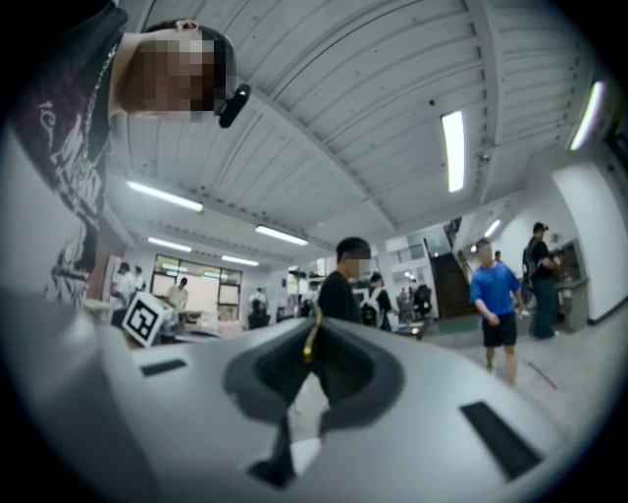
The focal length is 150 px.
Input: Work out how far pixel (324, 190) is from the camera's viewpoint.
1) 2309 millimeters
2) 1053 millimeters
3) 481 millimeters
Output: 1) 2309 millimeters
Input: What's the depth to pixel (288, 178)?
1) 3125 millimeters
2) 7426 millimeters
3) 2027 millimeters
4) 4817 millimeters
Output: 3) 2027 millimeters
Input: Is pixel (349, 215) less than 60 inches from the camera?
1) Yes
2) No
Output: 2) No
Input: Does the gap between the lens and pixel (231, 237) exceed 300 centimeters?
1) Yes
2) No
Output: 1) Yes
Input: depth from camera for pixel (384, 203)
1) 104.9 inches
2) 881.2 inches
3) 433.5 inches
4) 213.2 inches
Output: 1) 104.9 inches
